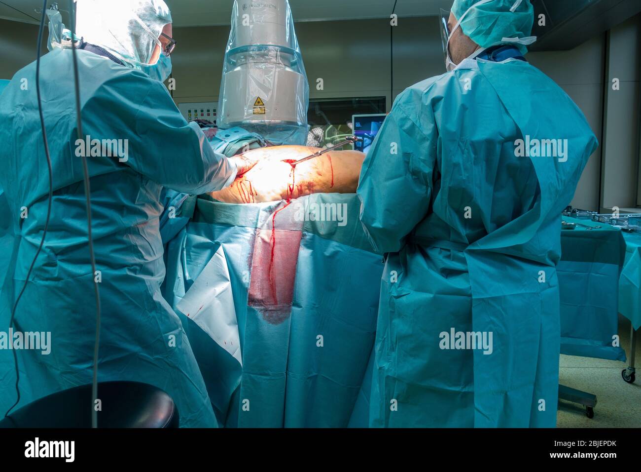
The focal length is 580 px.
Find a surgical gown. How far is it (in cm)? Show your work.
Pixel: (470, 245)
Opposite edges: (455, 424), (488, 62)
Span in the image = sqrt((488 - 455)^2 + (424 - 62)^2) = 364 px
Real span ≈ 105.0 cm
Depth = focal length * real span / span in the image = 580 * 105.0 / 364 = 167.3 cm
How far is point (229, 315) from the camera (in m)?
2.16
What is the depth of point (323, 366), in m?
2.09
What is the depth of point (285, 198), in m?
2.22
